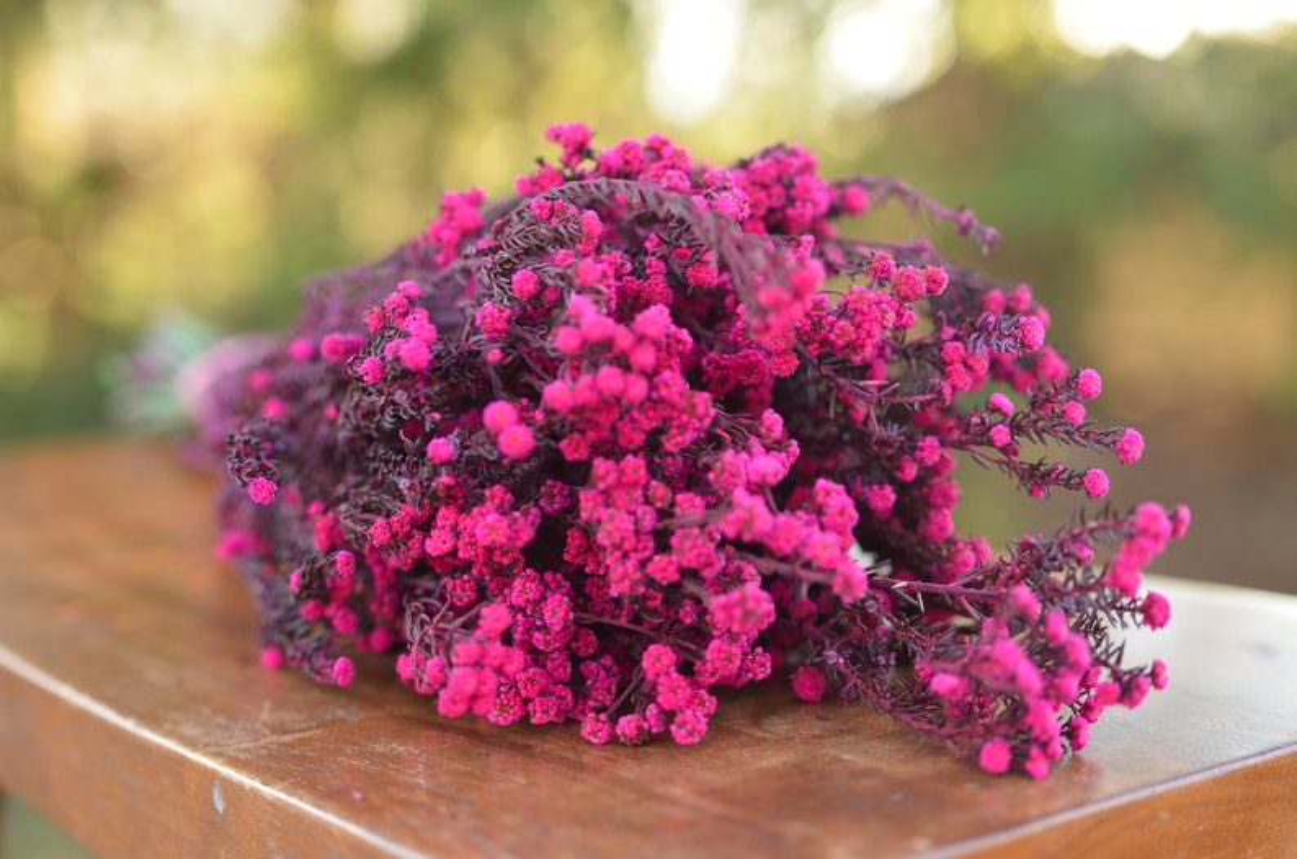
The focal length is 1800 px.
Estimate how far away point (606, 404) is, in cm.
43.9
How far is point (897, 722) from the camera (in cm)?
47.1
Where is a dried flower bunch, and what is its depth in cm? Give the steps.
Pixel: (685, 464)
Edge pixels: (240, 412), (1181, 529)
Size in pixels = sqrt((1181 - 240)^2 + (529 - 412)^2) = 948 px
True size: about 25.0 cm
Distance from the camera = focal length * true size / size in pixels = 1800 * 25.0 / 948 = 47.5 cm
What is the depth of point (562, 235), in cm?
46.5
